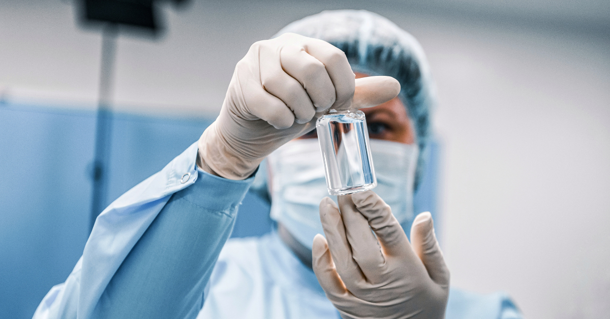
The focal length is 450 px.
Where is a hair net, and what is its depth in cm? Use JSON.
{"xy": [378, 60], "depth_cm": 51.6}
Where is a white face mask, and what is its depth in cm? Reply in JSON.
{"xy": [311, 184], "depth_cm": 47.8}
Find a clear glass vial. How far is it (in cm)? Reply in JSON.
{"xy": [345, 151], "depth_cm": 31.1}
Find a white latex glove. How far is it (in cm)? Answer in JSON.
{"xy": [281, 100], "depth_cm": 28.5}
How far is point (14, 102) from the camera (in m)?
0.684
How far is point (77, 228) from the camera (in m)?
0.716
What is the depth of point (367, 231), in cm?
33.6
